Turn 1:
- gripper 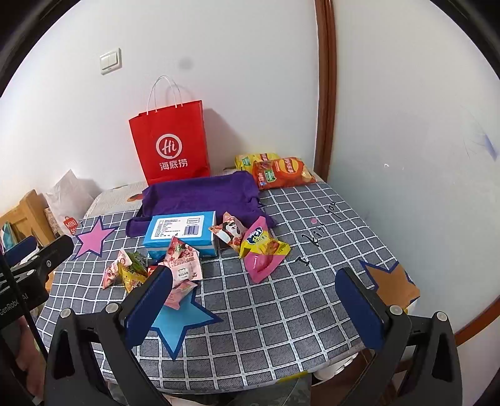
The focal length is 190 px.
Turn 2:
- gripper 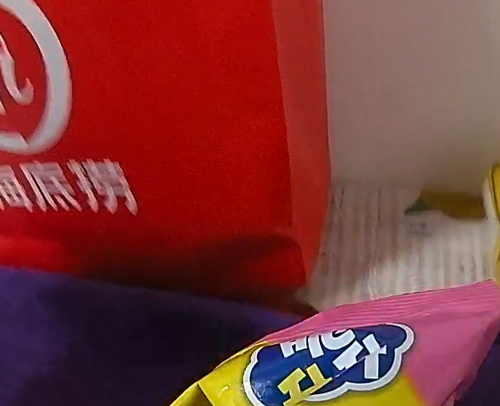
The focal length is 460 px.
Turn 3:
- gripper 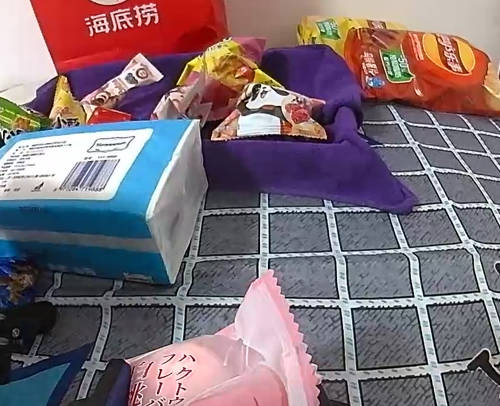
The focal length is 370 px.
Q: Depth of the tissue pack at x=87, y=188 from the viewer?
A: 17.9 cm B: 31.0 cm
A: A
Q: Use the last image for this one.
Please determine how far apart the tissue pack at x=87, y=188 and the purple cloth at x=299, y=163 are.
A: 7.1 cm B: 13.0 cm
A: B
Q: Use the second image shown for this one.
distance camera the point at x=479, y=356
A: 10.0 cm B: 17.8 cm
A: A
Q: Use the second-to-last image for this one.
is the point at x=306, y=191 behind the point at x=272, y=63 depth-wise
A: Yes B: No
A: A
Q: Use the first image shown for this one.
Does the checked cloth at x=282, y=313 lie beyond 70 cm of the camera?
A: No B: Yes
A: A
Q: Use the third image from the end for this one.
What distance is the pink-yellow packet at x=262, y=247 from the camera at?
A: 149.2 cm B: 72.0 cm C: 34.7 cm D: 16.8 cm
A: C
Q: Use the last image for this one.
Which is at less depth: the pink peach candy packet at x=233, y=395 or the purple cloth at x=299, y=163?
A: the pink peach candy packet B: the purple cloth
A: A
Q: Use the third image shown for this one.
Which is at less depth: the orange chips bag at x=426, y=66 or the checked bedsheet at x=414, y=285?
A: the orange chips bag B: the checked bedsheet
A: B
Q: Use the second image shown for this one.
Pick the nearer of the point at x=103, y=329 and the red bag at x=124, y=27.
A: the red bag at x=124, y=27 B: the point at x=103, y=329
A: A
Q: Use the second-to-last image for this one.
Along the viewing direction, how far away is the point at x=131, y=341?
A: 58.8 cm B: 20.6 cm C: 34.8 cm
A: B
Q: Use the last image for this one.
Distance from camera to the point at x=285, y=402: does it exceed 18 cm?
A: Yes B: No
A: B
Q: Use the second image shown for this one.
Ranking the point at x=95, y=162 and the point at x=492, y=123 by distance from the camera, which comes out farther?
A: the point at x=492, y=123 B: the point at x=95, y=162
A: A
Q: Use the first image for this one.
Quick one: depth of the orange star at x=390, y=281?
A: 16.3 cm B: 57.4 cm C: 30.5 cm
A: C
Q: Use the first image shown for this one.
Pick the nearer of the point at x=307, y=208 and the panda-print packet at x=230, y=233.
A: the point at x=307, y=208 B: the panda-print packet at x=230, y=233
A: B
